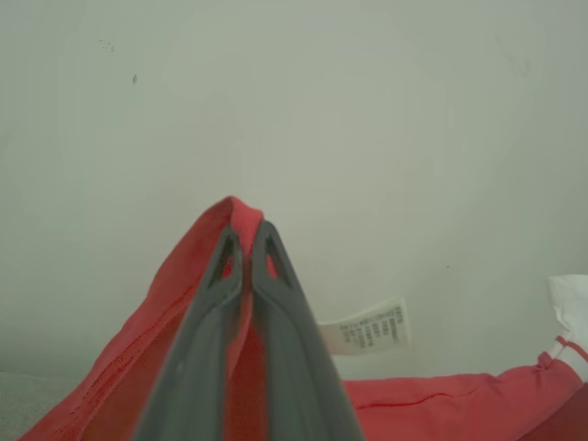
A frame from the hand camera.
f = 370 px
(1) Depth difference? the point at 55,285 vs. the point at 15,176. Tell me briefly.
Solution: Around 6.1 centimeters deeper.
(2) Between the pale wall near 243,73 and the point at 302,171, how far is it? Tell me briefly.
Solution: Roughly 14.5 centimeters in a straight line.
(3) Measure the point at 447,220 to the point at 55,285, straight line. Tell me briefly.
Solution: Around 58.3 centimeters, point to point.
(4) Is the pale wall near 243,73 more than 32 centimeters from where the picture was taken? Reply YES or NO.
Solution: YES.
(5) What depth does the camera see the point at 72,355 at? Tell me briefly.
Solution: Close to 44.2 centimeters.
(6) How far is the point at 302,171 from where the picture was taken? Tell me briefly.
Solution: Approximately 48.0 centimeters.
